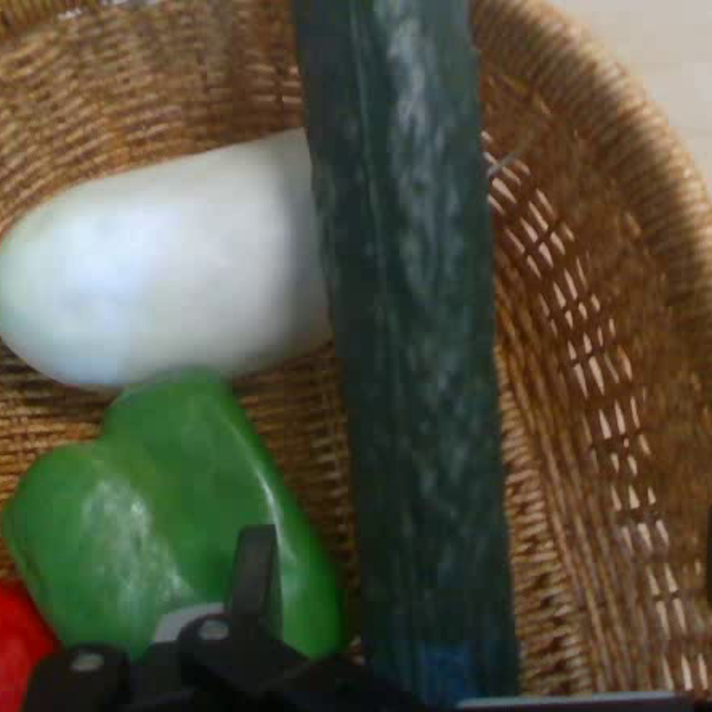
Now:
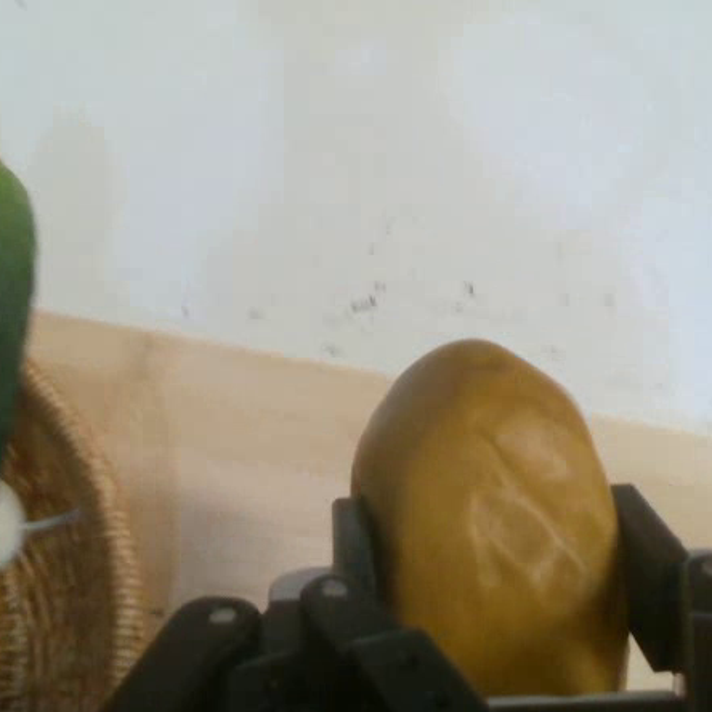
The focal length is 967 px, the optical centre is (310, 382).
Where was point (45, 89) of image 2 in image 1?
out of view
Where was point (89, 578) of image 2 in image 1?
[580, 192]
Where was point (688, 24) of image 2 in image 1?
out of view
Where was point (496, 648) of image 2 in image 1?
out of view
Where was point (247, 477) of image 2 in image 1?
[658, 91]
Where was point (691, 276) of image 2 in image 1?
out of view
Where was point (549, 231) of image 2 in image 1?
out of view
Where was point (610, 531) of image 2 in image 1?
out of view
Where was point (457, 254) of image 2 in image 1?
out of view
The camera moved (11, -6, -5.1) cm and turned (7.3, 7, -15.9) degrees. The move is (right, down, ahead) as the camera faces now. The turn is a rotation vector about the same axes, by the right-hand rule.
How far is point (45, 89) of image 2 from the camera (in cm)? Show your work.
In image 1: out of view, so can't triangulate
Depth ≈ 43.1 cm
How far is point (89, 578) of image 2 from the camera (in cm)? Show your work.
In image 1: (580, 192)
Lens distortion: small
Corrected for the turn = (580, 192) rotated by (-7.3, -7, 15.9) degrees = (478, 381)
Disparity in x = 478 - 89 = 389 px
Pixels from centre = 478 - 310 = 168 px
Depth = (focal length · move right - pixels from centre · move ahead) / disparity = (967 · 11 - 168 · (-5.1)) / 389 = (10637 - (-856.8)) / 389 = 11493.8 / 389 = 29.5 cm
